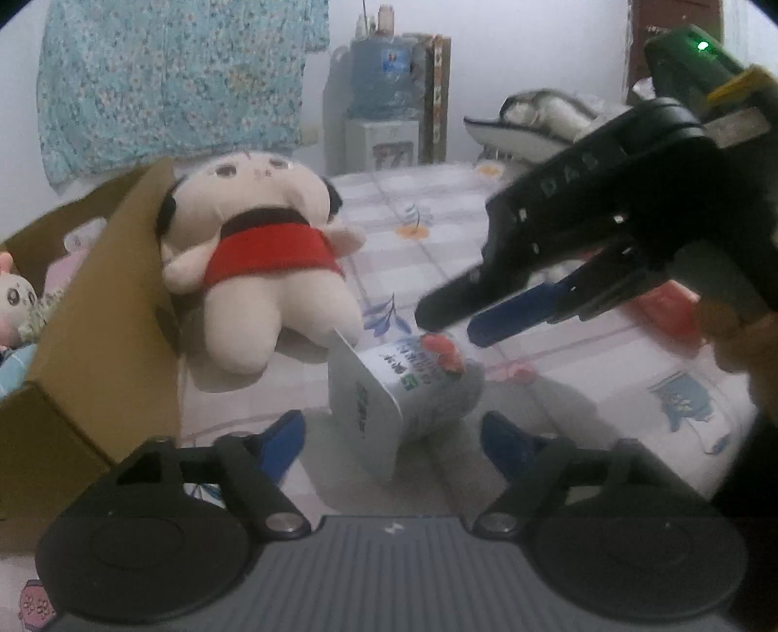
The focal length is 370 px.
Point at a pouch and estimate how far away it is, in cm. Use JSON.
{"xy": [404, 384], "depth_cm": 15.2}
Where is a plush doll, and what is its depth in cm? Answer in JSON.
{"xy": [263, 272], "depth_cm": 22.0}
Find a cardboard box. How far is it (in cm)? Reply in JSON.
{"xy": [102, 341], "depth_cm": 13.2}
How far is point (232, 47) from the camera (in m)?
1.083
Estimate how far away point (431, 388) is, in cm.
15.7
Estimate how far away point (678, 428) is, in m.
0.179
